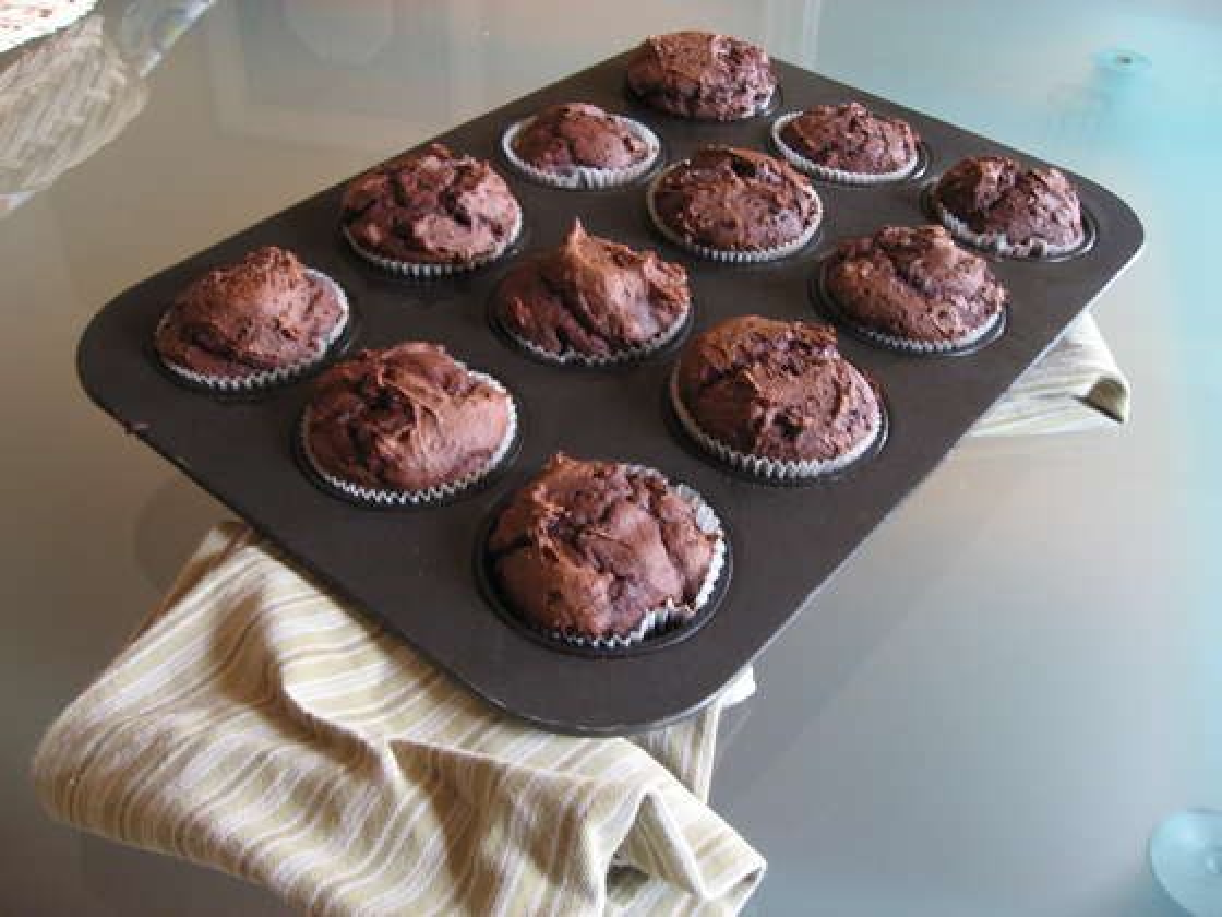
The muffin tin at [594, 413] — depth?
64.2cm.
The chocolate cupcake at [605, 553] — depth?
56.8cm.
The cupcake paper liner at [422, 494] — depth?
60.0cm.
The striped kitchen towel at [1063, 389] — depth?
71.9cm.
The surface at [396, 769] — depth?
52.6cm.
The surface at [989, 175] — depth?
74.8cm.
